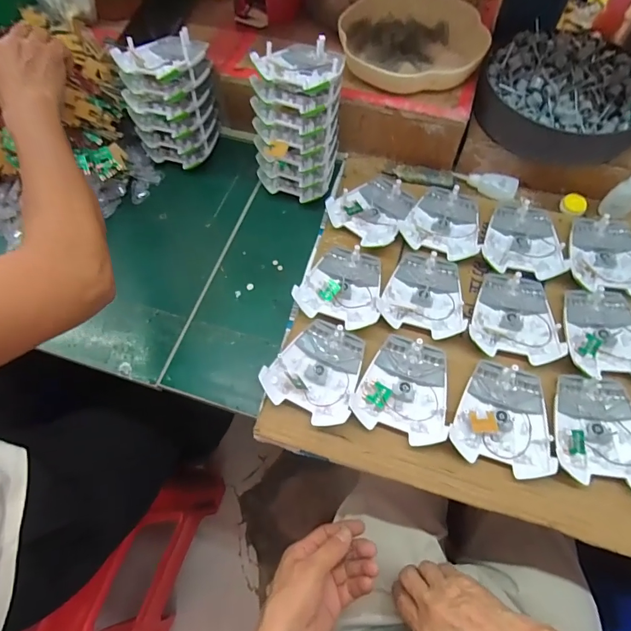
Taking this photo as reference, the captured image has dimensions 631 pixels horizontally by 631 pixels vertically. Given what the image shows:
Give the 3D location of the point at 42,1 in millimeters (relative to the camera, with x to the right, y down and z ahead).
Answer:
(-401, -461, 601)

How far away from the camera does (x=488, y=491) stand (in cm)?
40.2

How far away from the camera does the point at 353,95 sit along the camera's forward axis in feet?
1.786

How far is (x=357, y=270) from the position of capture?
1.679 feet

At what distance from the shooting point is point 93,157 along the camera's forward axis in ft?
1.782

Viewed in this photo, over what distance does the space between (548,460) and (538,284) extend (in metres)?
0.205

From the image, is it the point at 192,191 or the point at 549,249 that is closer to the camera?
the point at 549,249

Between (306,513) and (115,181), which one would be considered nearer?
(115,181)

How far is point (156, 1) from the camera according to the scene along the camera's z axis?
674mm

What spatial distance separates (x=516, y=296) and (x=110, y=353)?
1.608 feet

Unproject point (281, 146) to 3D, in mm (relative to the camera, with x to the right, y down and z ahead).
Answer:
(-42, -212, 514)

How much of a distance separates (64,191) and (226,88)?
0.321 meters

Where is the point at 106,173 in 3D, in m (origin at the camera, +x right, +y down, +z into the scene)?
(-0.284, -0.193, 0.555)

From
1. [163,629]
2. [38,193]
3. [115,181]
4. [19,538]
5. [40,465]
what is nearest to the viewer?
[38,193]

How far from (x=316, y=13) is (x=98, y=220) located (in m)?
0.474

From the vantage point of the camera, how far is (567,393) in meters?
0.445

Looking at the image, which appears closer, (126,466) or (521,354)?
(521,354)

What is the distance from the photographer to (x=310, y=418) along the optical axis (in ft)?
1.426

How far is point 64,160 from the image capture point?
15.82 inches

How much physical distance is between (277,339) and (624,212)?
1.607 ft

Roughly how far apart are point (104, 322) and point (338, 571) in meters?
0.399

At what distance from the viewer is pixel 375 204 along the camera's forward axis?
558 millimetres

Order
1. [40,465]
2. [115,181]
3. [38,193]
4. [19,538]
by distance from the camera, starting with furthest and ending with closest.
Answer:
[115,181] → [40,465] → [19,538] → [38,193]
